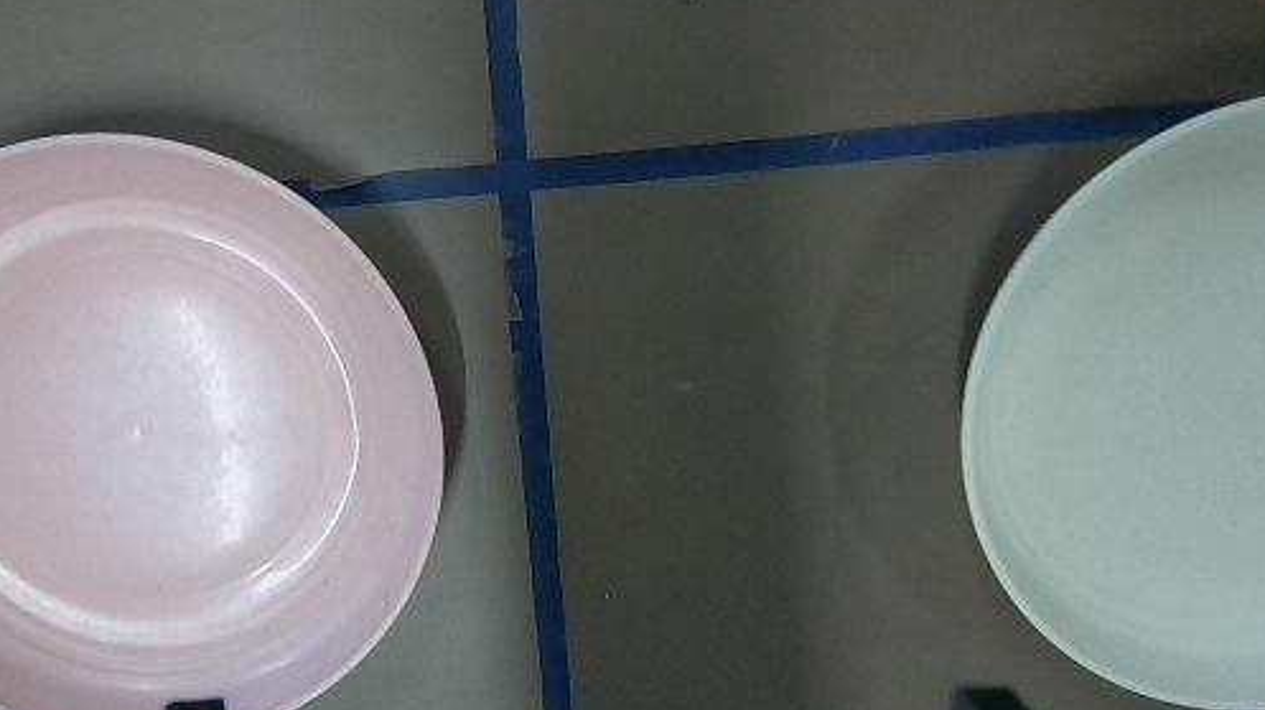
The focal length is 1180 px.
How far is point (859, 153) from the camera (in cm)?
37.4
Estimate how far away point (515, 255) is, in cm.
38.2
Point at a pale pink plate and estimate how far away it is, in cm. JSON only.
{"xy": [131, 431], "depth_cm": 39.1}
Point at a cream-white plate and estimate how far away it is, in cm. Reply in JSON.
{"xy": [1161, 405], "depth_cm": 38.4}
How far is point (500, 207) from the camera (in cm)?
37.8
